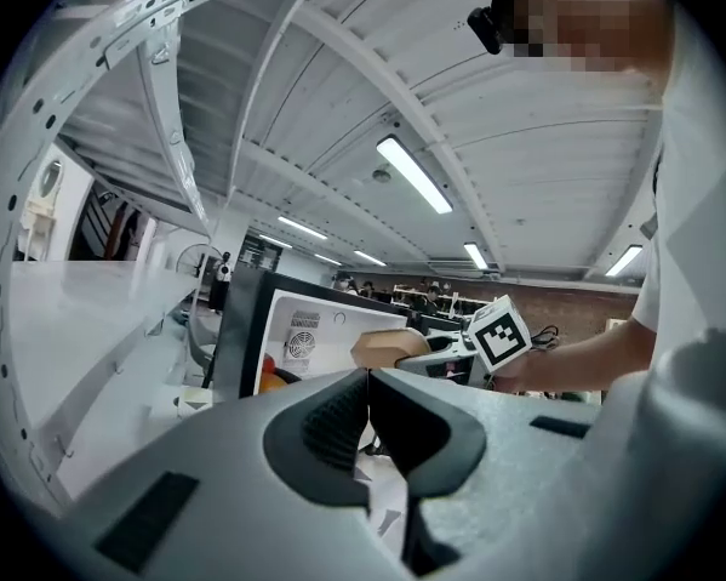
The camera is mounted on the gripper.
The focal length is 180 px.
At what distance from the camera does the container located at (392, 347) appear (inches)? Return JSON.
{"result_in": 11.2}
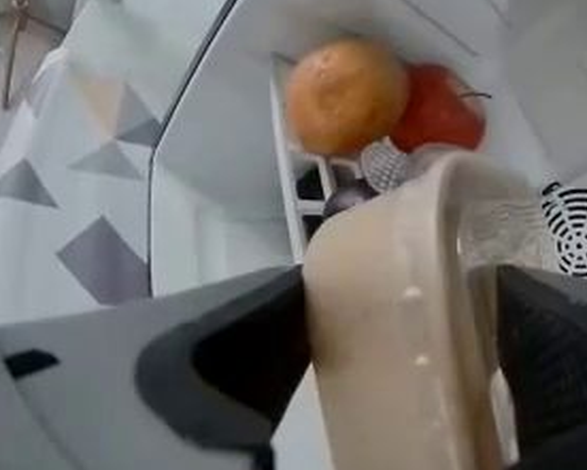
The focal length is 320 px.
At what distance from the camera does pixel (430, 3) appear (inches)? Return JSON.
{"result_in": 6.1}
